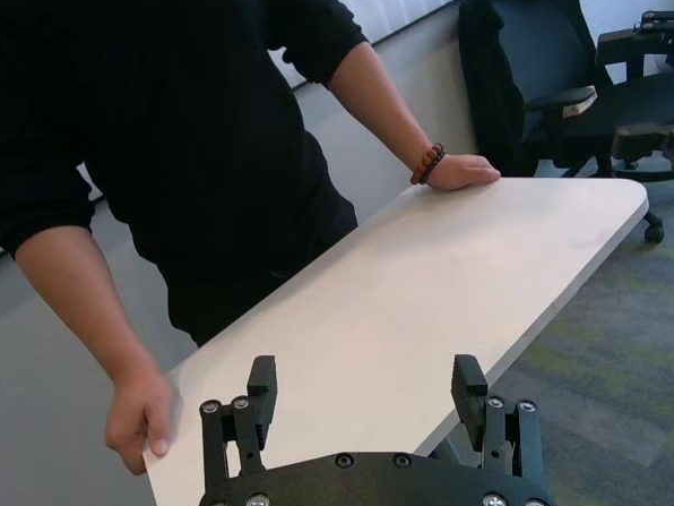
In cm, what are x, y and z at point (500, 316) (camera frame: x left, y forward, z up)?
(-15.3, 41.4, -5.9)

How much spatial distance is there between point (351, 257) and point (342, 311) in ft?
0.43

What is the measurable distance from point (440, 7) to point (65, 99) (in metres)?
1.46

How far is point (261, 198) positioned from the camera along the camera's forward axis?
67.4cm

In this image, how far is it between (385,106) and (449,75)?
115.1 centimetres

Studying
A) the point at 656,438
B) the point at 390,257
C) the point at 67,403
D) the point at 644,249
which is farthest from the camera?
the point at 644,249

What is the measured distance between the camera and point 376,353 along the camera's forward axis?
1.485 ft

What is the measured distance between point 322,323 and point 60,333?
914 mm

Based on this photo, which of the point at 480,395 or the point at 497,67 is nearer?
the point at 480,395

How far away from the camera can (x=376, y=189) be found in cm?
159.4

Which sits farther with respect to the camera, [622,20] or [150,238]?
[622,20]

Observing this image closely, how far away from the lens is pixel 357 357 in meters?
0.46

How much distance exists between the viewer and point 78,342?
1.16 m

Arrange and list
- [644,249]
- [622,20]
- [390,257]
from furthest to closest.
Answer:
[622,20] > [644,249] > [390,257]

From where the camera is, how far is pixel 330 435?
15.20 inches

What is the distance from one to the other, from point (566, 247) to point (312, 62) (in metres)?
0.47

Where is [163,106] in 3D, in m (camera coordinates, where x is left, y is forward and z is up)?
(0.222, 0.565, 0.186)

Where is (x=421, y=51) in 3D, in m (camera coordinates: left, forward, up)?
(-0.307, 1.611, 0.732)

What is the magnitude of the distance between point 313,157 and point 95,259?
376 millimetres

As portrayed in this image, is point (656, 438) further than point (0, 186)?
Yes

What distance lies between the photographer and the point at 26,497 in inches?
45.11

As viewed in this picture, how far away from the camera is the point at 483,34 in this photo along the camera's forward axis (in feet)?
5.06

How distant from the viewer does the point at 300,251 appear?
75.6 centimetres
